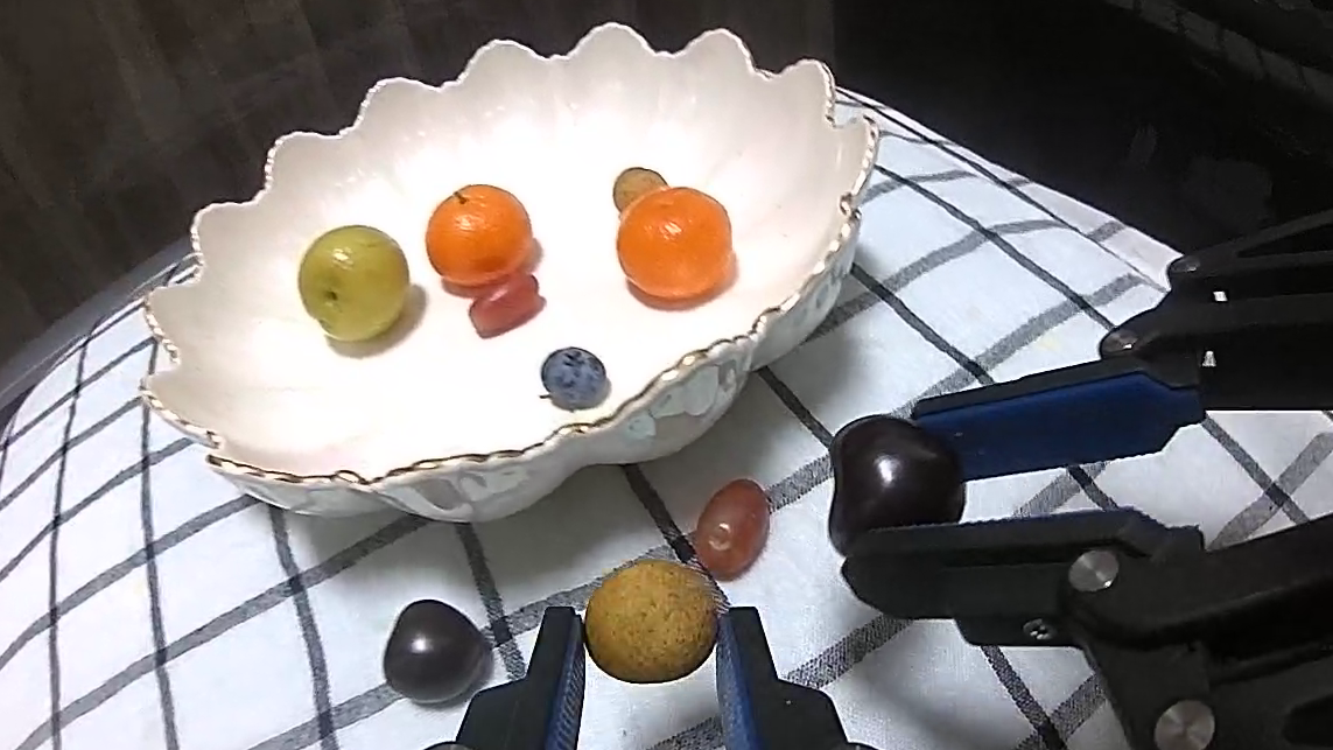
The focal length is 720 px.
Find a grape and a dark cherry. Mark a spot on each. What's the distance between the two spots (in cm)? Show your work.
Grape: pixel (730, 526), depth ≈ 19.7 cm
Dark cherry: pixel (427, 653), depth ≈ 17.9 cm
Offset in the image plane ≈ 8.8 cm
Depth offset = 19.7 - 17.9 = 1.8 cm
Total distance = √(offset in the image plane² + depth offset²) = √(8.8² + 1.8²) = 9.0 cm
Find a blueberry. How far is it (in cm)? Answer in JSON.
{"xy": [575, 375], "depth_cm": 23.6}
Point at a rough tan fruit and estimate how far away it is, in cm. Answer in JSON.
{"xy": [651, 618], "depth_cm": 11.5}
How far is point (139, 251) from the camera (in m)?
0.498
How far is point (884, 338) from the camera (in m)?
0.252
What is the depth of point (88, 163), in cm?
42.2
